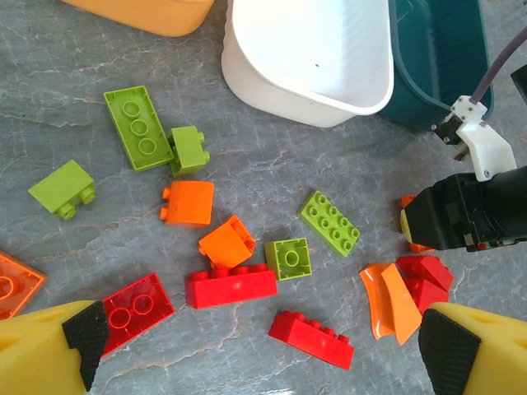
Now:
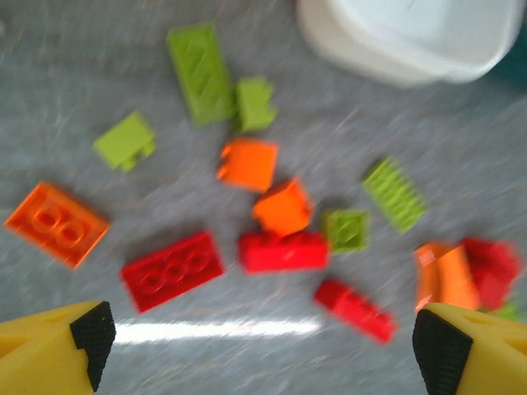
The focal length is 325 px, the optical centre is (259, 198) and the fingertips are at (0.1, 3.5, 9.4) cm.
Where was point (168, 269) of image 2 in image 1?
[113, 315]
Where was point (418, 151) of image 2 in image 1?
[344, 183]
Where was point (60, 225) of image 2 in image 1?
out of view
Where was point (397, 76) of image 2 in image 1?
[315, 121]
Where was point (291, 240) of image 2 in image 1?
[238, 271]
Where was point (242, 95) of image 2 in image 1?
[176, 140]
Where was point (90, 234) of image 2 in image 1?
[22, 289]
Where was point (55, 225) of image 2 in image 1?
out of view
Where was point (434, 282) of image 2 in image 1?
[384, 302]
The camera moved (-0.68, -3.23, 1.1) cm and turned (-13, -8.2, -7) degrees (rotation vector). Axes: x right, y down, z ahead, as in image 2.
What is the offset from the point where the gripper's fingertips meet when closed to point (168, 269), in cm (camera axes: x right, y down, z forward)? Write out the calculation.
In image 1: (113, 315)
Lens distortion: small
Without the rotation = (113, 315) rotated by (13, 8.2, 7) degrees = (164, 219)
Disparity in y = 219 - 269 = -50 px
Pixels from centre = 219 - 198 = 21 px
Depth = (focal length * move down - pixels from centre * move ahead) / disparity = (325 * (-3.23) - 21 * 1.1) / (-50) = (-1049.75 - 23.1) / (-50) = -1072.85 / (-50) = 21.5 cm
Right of the camera = (x - centre x) * depth / focal length = (168 - 259) * 21.5 / 325 = -6.0 cm
Down from the camera = (y - centre y) * depth / focal length = (269 - 198) * 21.5 / 325 = 4.7 cm
From the fingertips = (right, down, depth) - fingertips = (-6.0, 4.7, 21.5) - (0.1, 3.5, 9.4) = (-6.1, 1.2, 12.1) cm
Would the fingertips close on that exact spot? no
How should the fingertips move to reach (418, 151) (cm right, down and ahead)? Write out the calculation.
In image 1: (344, 183)
Lens distortion: small
Without the rotation = (344, 183) rotated by (13, 8.2, 7) degrees = (406, 119)
Disparity in y = 119 - 151 = -32 px
Pixels from centre = 119 - 198 = -79 px
Depth = (focal length * move down - pixels from centre * move ahead) / disparity = (325 * (-3.23) - (-79) * 1.1) / (-32) = (-1049.75 - (-86.9)) / (-32) = -962.85 / (-32) = 30.1 cm
Right of the camera ≈ 14.9 cm
Down from the camera ≈ -4.3 cm
From the fingertips = (right, down, depth) - fingertips = (14.9, -4.3, 30.1) - (0.1, 3.5, 9.4) = (14.8, -7.8, 20.7) cm
Would the fingertips close on that exact spot? no
